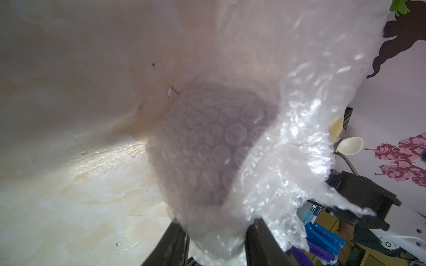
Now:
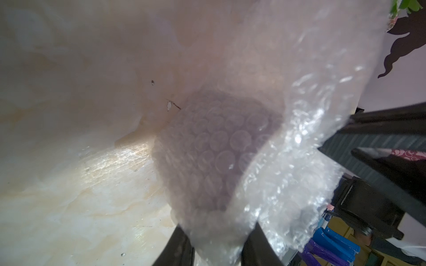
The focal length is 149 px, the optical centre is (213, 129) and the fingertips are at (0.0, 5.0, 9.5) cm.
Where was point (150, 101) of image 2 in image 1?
[150, 85]
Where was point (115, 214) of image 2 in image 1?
[112, 201]
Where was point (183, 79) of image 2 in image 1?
[184, 65]
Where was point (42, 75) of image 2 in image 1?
[38, 48]
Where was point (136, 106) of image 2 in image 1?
[135, 89]
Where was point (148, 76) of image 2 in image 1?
[149, 59]
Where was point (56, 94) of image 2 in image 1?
[52, 70]
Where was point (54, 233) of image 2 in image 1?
[46, 219]
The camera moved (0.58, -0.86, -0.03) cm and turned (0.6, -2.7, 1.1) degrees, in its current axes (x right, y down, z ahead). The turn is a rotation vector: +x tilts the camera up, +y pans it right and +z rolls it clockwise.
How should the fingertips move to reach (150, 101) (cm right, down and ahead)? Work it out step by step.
Same point in image 1: (150, 85)
Lens distortion: small
Without the rotation = (150, 85) rotated by (-0.6, 2.7, -1.1) degrees = (157, 89)
Shift in y = 89 - 101 = -12 px
Pixels from centre = 89 - 129 = -40 px
Depth = (focal length * move down - pixels from centre * move ahead) / shift = (149 * (-0.86) - (-40) * (-0.03)) / (-12) = (-128.14 - 1.2) / (-12) = -129.34 / (-12) = 10.8 cm
Right of the camera = (x - centre x) * depth / focal length = (150 - 213) * 10.8 / 149 = -4.6 cm
Down from the camera = (y - centre y) * depth / focal length = (101 - 129) * 10.8 / 149 = -2.0 cm
From the fingertips = (right, down, depth) - fingertips = (-4.6, -2.0, 10.8) - (0.0, 5.0, 9.5) = (-4.6, -7.0, 1.3) cm
If I closed now, would that point be between the fingertips? no
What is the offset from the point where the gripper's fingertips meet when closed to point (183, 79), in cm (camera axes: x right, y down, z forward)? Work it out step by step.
Same point in image 1: (184, 65)
Lens distortion: small
Without the rotation = (184, 65) rotated by (-0.6, 2.7, -1.1) degrees = (190, 68)
Shift in y = 68 - 79 = -11 px
Pixels from centre = 68 - 129 = -61 px
Depth = (focal length * move down - pixels from centre * move ahead) / shift = (149 * (-0.86) - (-61) * (-0.03)) / (-11) = (-128.14 - 1.83) / (-11) = -129.97 / (-11) = 11.8 cm
Right of the camera ~ -2.4 cm
Down from the camera ~ -3.7 cm
From the fingertips = (right, down, depth) - fingertips = (-2.4, -3.7, 11.8) - (0.0, 5.0, 9.5) = (-2.4, -8.7, 2.3) cm
If I closed now, would that point be between the fingertips? no
